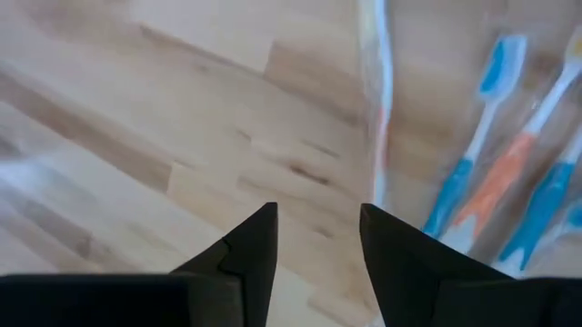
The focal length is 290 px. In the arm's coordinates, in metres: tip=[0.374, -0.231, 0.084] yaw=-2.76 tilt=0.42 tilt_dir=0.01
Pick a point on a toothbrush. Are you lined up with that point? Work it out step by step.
Toothbrush: pixel (476, 213)
Going straight down, the gripper lands at: (360, 166)
Gap right in the picture ≈ 0.067 m
Gap up in the picture ≈ -0.021 m
Picture right, in the arm's axes = (cos(yaw), sin(yaw)) = (cos(-2.76), sin(-2.76)) = (-0.928, -0.372)
Picture up, in the arm's axes = (-sin(yaw), cos(yaw)) = (0.372, -0.928)
Move = gap right × picture right + gap up × picture up = 0.067 × (-0.928, -0.372) + (-0.021) × (0.372, -0.928) = (-0.070, -0.005) m
Goal = tip + move = (0.374, -0.231) + (-0.070, -0.005) = (0.304, -0.236) m
Distance to move = √((-0.070)² + (-0.005)²) = 0.070 m
Lined up (within 0.02 m)? 0.070 ≥ 0.02, so no
